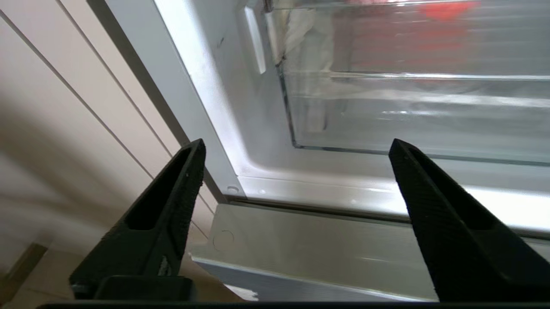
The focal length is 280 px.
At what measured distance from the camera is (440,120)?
229 mm

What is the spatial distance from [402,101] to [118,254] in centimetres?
21.5

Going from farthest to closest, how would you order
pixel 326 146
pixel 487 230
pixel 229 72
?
pixel 326 146, pixel 229 72, pixel 487 230

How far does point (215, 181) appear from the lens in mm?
264

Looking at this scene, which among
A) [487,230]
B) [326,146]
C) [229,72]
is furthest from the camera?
[326,146]

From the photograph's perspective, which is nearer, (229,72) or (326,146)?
(229,72)

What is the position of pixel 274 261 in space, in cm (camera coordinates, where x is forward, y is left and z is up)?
(23.6, 0.2, -8.9)

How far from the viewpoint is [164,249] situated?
0.076 metres

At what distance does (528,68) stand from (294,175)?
0.184 m

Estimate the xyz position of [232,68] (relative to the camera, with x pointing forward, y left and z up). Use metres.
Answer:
(0.179, 0.028, 0.056)

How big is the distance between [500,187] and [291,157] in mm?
161

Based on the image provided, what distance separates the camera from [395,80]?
0.675ft

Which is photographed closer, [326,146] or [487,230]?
[487,230]

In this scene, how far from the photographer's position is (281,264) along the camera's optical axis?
0.766ft

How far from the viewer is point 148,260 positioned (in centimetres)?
6.7

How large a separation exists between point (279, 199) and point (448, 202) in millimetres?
190

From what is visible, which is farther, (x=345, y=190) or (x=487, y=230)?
(x=345, y=190)

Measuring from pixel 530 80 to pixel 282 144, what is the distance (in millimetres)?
188

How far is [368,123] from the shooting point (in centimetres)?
23.7

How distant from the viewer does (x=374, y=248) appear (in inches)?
9.12

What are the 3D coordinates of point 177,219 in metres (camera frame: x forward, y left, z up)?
(0.086, 0.031, -0.020)

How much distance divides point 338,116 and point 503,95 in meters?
0.122

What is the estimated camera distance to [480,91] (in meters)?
0.207
